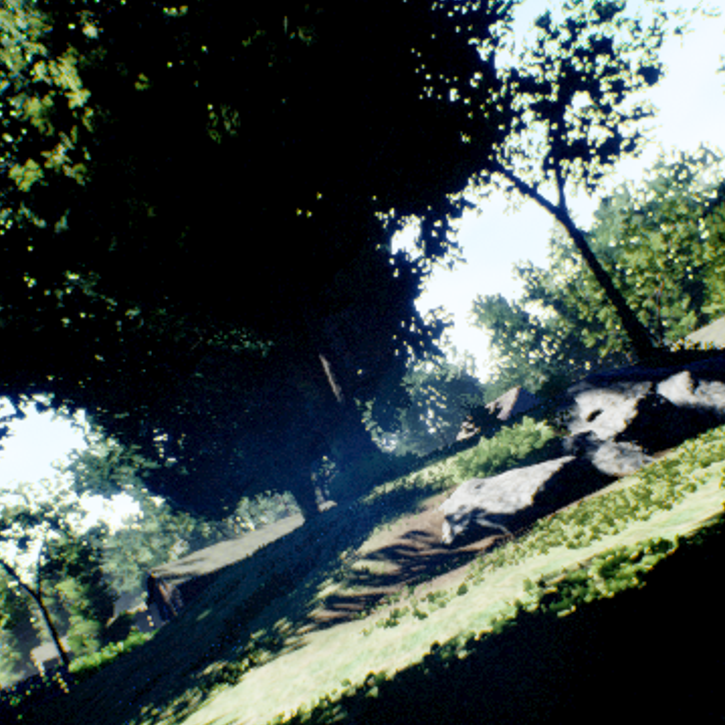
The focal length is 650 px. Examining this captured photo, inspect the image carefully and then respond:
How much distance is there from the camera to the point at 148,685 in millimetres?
15806

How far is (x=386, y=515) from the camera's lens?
1671 cm

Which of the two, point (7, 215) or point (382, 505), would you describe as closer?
point (382, 505)

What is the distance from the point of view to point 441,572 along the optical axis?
1077cm

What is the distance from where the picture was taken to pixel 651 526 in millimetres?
6458

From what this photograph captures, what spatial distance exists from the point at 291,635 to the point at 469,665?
6145mm

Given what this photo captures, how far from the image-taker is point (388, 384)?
5309 cm

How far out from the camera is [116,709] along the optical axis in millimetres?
15923

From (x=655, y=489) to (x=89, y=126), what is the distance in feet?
70.7

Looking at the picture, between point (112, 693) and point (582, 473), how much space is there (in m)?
15.4

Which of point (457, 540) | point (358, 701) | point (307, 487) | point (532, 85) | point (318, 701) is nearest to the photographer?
point (358, 701)

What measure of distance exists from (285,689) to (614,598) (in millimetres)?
4370

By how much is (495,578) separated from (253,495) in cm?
4609

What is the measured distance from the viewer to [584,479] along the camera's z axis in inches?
564

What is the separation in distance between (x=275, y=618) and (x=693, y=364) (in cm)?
1587

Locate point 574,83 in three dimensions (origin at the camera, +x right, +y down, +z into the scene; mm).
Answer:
(10360, -13302, 32420)

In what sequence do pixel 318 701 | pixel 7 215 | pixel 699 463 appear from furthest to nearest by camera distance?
1. pixel 7 215
2. pixel 699 463
3. pixel 318 701

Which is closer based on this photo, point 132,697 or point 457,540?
point 457,540

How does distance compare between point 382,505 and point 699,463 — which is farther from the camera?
point 382,505

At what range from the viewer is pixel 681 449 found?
15.4 metres

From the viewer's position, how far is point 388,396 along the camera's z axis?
53039 millimetres

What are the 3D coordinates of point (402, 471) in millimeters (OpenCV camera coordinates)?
(1505, 3997, 23017)

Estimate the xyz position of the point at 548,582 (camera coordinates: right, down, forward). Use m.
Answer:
(1.79, 2.12, 5.91)
